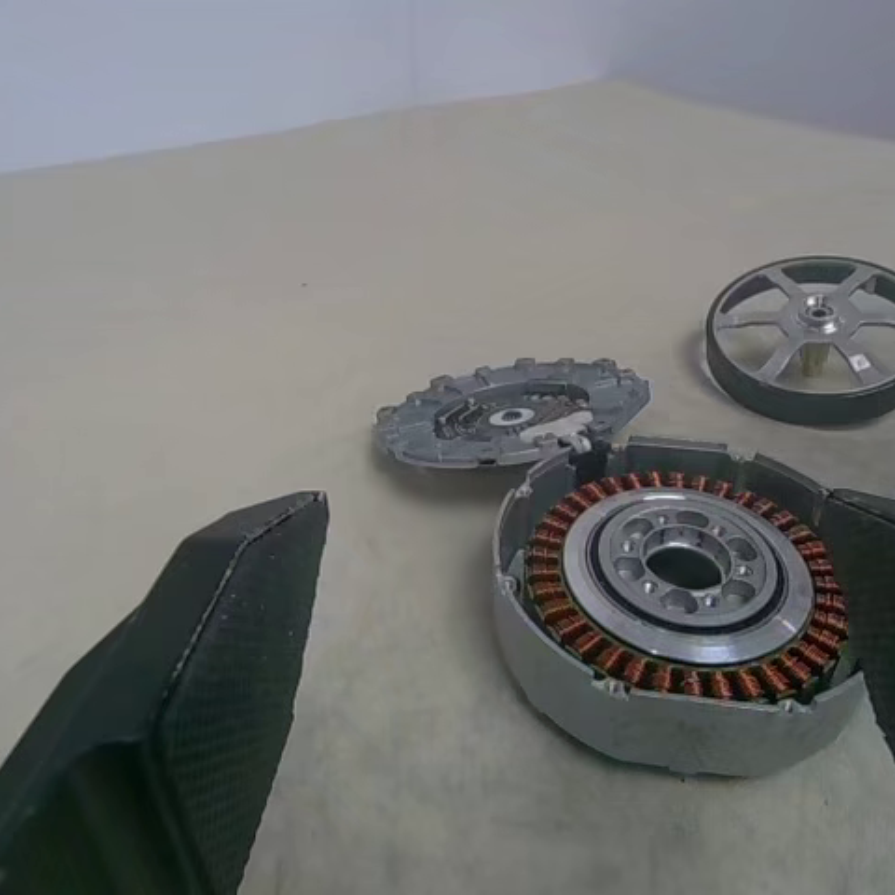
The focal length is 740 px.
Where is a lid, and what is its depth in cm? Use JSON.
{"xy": [513, 414], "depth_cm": 20.2}
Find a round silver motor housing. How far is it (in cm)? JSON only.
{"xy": [687, 735], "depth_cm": 11.6}
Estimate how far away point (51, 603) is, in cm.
15.7
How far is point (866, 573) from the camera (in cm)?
8.7
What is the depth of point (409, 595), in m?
0.161
